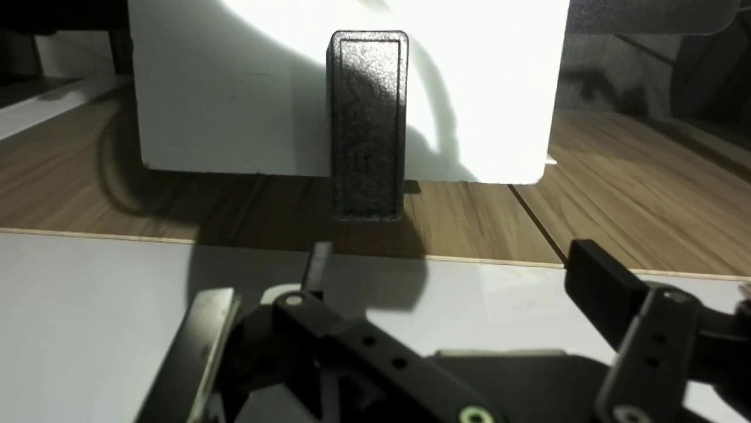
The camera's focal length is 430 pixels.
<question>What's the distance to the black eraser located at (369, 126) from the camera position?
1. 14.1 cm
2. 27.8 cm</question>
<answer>2</answer>
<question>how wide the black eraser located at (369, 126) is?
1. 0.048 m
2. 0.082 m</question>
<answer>1</answer>
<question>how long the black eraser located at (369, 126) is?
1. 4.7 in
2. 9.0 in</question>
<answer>1</answer>
